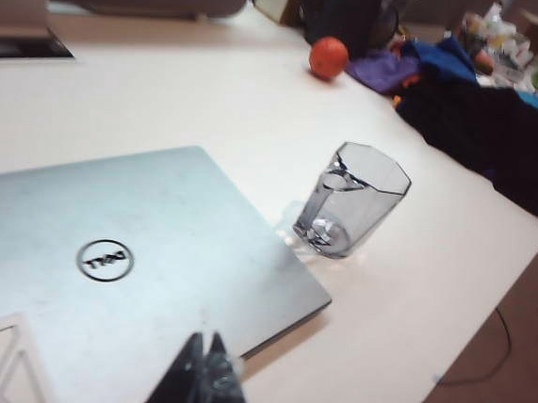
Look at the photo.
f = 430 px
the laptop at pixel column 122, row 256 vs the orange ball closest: the laptop
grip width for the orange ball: 8 centimeters
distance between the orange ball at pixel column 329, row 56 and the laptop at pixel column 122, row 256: 62 centimeters
